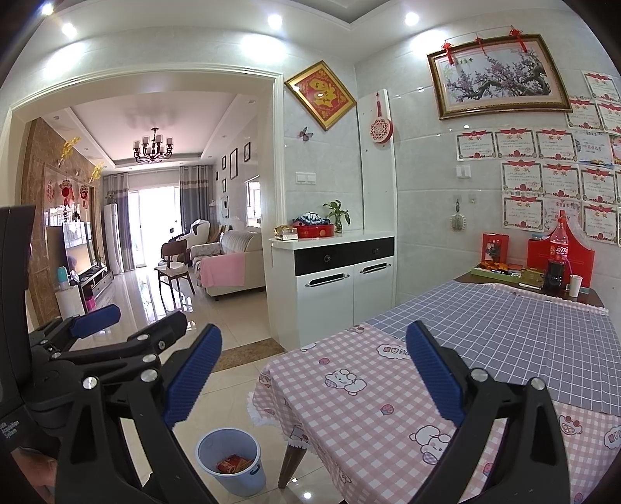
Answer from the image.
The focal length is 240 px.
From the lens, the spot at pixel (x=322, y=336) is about 149.9 cm away.
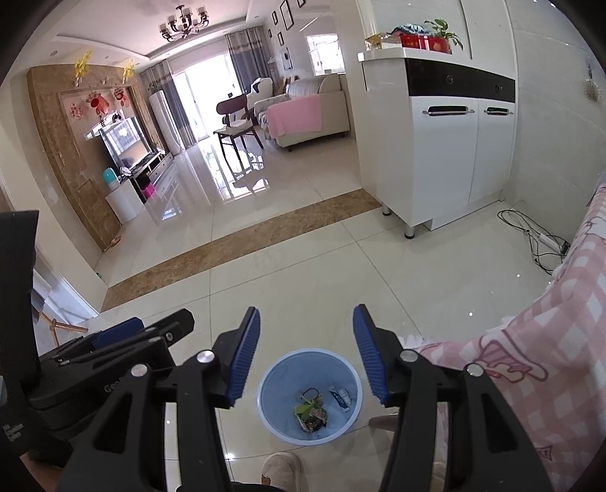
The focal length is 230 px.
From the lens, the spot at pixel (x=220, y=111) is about 228.0 cm away.
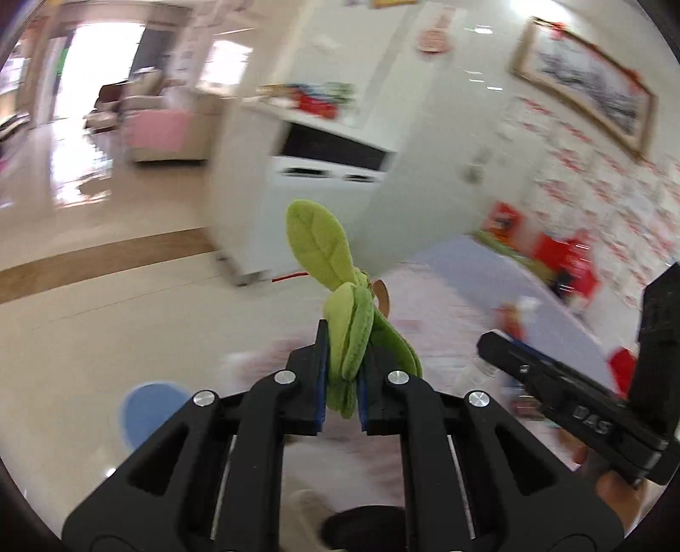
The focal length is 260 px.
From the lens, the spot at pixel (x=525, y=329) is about 32.9 cm away.
